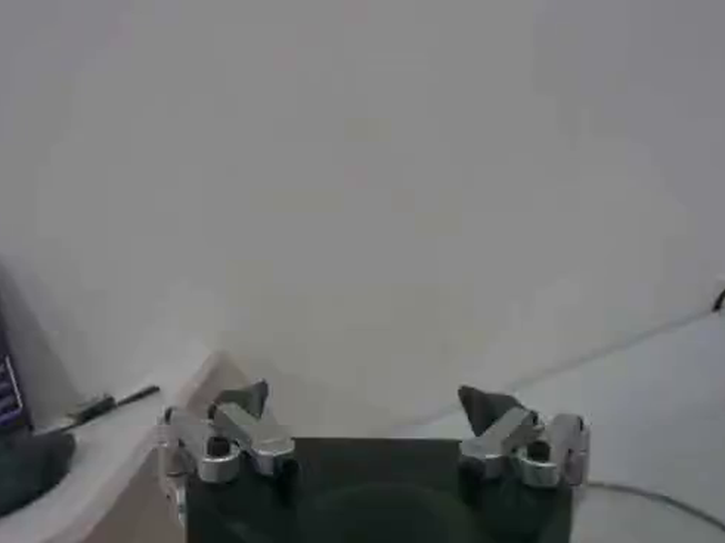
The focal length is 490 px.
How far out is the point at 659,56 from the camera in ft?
1.842

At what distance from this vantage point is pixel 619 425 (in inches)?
20.08

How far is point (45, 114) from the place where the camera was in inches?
23.13

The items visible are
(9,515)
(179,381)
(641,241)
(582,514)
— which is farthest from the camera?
(641,241)

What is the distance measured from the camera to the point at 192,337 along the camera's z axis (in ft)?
2.140

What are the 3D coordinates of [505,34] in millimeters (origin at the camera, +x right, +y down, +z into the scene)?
(163, -270, 560)

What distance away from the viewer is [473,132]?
0.586m

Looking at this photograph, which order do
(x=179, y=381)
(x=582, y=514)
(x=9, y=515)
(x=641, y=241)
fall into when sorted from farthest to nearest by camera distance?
(x=641, y=241) → (x=179, y=381) → (x=582, y=514) → (x=9, y=515)

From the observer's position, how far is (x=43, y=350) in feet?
2.151

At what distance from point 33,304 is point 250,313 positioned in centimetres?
30.0

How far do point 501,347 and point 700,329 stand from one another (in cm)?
23.0

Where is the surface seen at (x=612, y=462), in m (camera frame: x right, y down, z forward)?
(0.236, 0.181, 0.469)

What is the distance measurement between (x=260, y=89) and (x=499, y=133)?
0.291 metres

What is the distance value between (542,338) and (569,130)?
261 mm

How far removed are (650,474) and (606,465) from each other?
39mm

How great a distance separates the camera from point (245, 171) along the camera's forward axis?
0.601 m

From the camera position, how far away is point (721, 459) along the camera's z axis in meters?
0.423

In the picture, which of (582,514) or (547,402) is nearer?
(582,514)

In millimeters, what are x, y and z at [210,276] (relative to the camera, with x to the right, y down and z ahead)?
(-201, 7, 632)

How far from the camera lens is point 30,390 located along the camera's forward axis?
667 mm

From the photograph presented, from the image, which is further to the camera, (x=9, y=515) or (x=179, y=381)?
(x=179, y=381)

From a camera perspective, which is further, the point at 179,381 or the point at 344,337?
the point at 344,337

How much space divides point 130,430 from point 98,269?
26.8 centimetres
